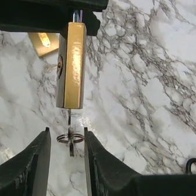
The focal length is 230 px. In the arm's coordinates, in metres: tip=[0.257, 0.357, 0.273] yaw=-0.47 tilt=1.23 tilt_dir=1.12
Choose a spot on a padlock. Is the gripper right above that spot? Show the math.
Padlock: pixel (73, 67)
Where the gripper would land: (81, 171)
Offset right in the image ≈ 0.007 m (measured parallel to the ground, though from here the point appears left of the landing spot)
Offset up in the image ≈ 0.027 m
Image right, in the arm's axes = (cos(yaw), sin(yaw)) = (cos(-0.47), sin(-0.47)) = (0.892, -0.453)
Image up, in the arm's axes = (-sin(yaw), cos(yaw)) = (0.453, 0.892)
Move = offset right × image right + offset up × image up = 0.007 × (0.892, -0.453) + 0.027 × (0.453, 0.892) = (0.018, 0.021) m
New position = tip + move = (0.257, 0.357) + (0.018, 0.021) = (0.275, 0.378) m
Length of the move = √(0.018² + 0.021²) = 0.028 m
Lined up (within 0.02 m)? 0.028 ≥ 0.02, so no
